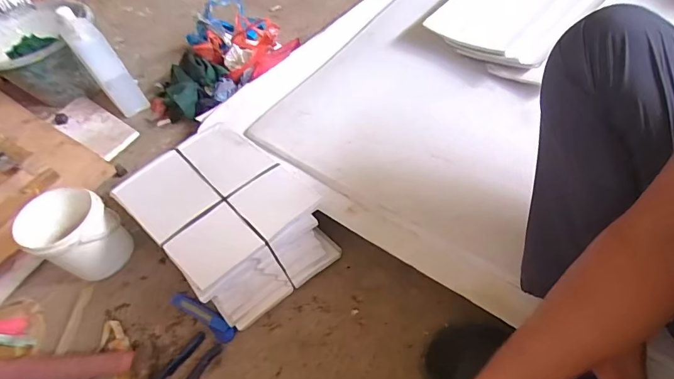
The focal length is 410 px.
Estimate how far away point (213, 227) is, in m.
0.634
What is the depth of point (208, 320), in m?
0.669
